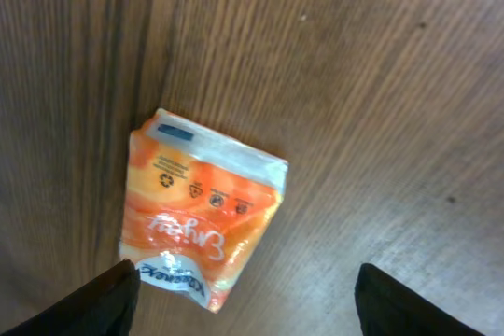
the orange packet at (205, 183) distance from fingertips: 1.3 inches.
